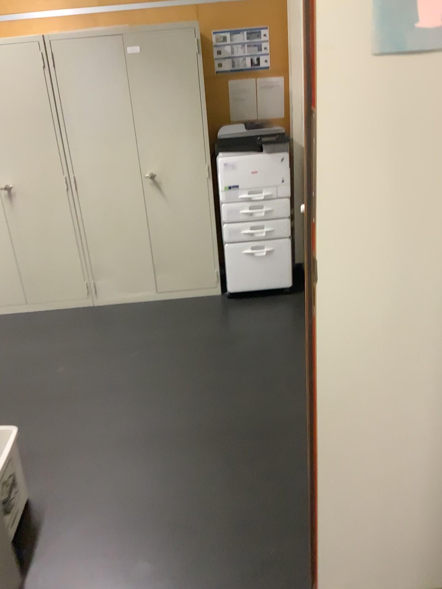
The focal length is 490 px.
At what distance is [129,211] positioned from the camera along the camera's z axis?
3580 mm

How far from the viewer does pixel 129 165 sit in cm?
346

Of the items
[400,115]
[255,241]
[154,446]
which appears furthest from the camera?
[255,241]

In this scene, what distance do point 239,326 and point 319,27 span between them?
8.10 ft

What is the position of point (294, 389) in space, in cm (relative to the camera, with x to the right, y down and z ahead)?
(38, 52, 249)

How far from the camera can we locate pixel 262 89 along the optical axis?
148 inches

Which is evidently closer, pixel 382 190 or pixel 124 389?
pixel 382 190

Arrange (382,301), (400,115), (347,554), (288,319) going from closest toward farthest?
(400,115) < (382,301) < (347,554) < (288,319)

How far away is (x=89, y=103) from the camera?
3307 mm

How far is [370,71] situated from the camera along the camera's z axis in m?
0.92

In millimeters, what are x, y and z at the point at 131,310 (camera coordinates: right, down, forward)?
(-667, 170, 3660)

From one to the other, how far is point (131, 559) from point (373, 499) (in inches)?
33.2

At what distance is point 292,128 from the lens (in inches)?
148

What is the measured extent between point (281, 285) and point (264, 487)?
2.09 metres

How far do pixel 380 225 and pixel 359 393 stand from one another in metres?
0.42

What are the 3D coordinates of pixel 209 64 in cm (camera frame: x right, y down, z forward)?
(-8, -169, 368)

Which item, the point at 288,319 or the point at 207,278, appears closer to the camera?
the point at 288,319

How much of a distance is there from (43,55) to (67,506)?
278 cm

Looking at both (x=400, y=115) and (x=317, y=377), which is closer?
(x=400, y=115)

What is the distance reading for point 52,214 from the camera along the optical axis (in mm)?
3561

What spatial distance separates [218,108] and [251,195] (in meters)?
0.88

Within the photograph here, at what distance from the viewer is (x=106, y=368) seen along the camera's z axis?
2863 millimetres

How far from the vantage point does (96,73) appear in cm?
324
